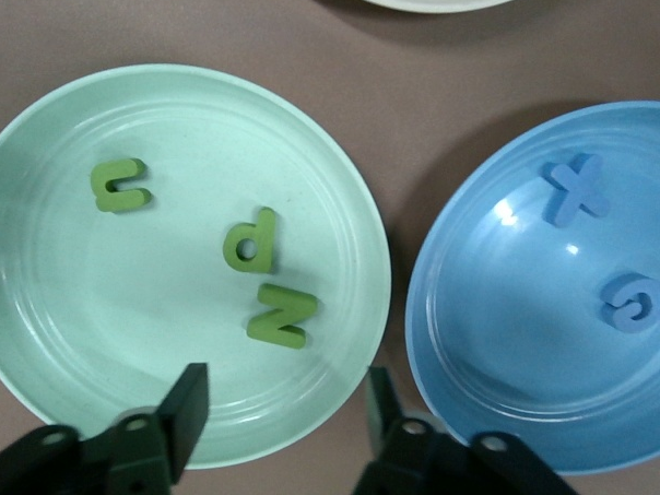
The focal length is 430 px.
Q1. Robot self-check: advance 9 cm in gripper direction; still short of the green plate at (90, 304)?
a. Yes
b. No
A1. b.

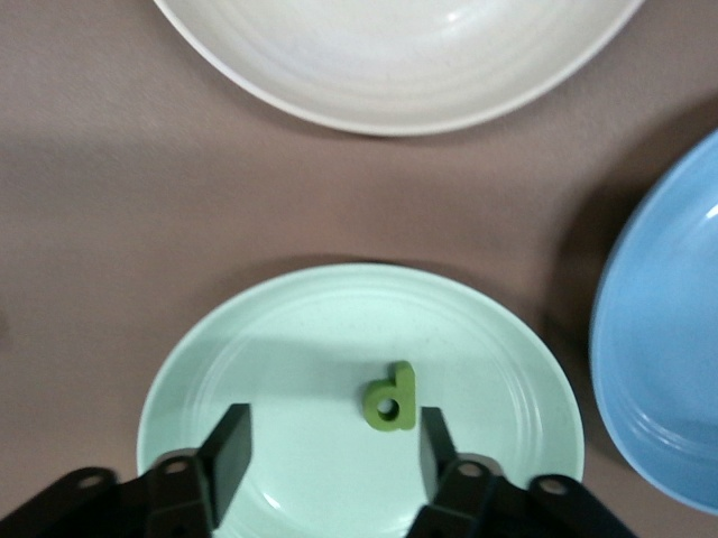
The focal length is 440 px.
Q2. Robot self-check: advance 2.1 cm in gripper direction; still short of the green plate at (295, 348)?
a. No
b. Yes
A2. b.

